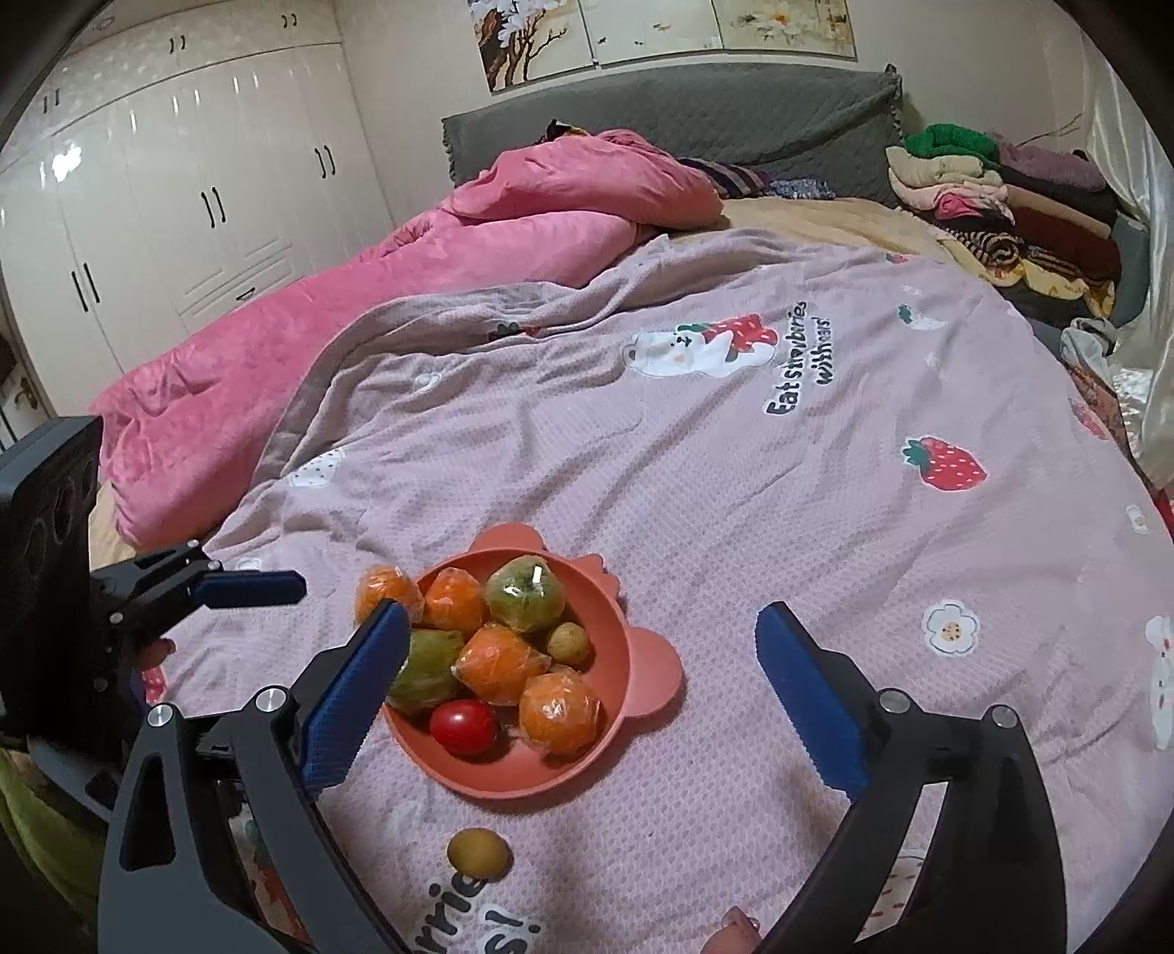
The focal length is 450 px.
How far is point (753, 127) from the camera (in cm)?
128.1
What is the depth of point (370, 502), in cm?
33.8
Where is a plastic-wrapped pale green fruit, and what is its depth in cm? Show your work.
Location: (523, 594)
Edges: (502, 567), (546, 627)
Apparent size = sqrt((546 - 502)^2 + (627 - 567)^2) = 74 px
Physical size ≈ 3.8 cm
Depth = focal length * physical size / apparent size = 450 * 3.8 / 74 = 23.1 cm
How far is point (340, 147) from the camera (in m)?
1.84
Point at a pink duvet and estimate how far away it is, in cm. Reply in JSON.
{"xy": [202, 422], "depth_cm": 37.0}
